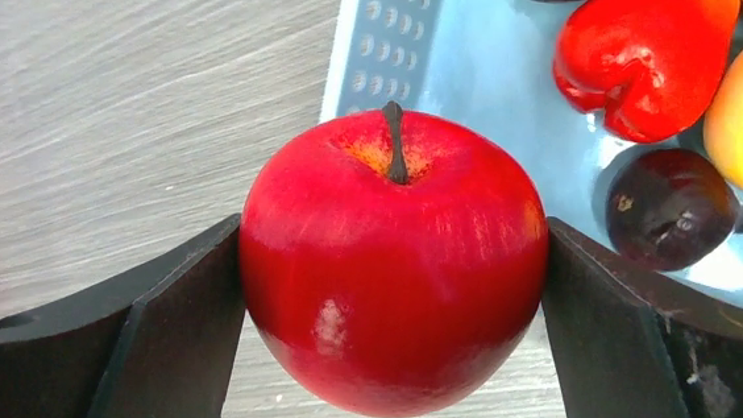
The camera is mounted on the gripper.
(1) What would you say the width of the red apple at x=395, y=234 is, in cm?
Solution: About 6.9 centimetres, judging by the image.
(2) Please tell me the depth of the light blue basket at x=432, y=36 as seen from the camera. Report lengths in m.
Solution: I'd say 0.268 metres.
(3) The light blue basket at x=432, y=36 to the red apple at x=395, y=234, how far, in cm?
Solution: I'd say 18.5 centimetres.
